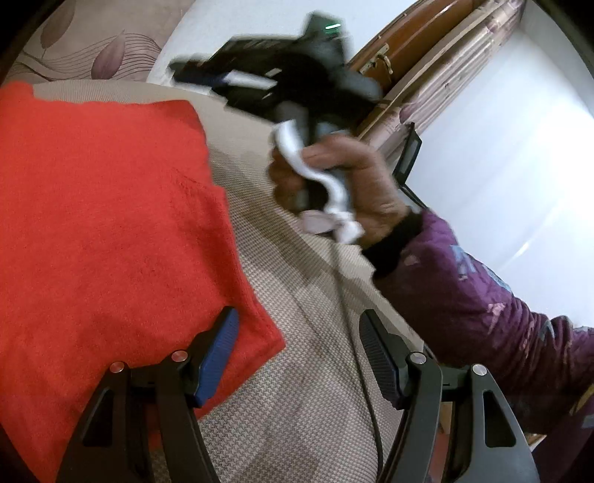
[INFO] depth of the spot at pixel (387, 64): 0.632 m
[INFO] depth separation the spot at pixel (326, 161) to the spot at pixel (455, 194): 1.154 m
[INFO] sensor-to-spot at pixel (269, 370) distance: 0.126 m
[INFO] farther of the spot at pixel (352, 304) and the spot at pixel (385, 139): The spot at pixel (385, 139)
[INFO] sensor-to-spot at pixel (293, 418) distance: 0.111 m
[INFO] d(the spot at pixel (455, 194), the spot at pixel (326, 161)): 1.612 m
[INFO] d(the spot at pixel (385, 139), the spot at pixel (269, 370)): 1.090 m
